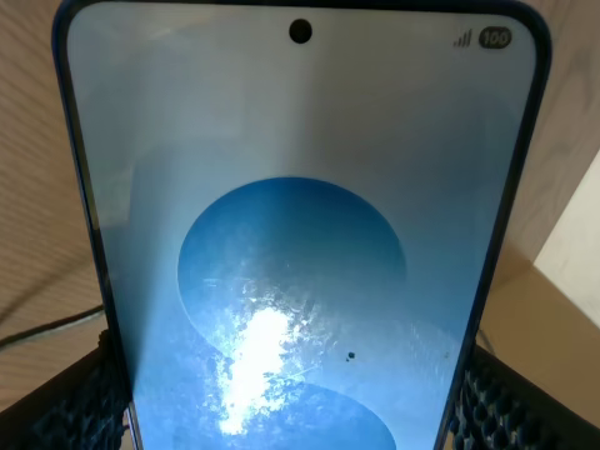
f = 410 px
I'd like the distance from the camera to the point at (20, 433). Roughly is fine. 2 inches
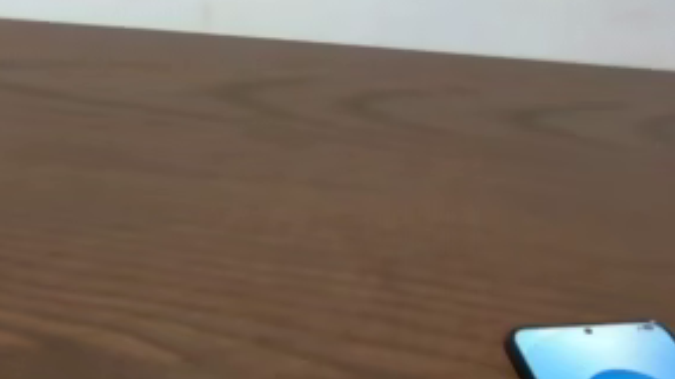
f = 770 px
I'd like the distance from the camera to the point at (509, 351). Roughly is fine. 14 inches
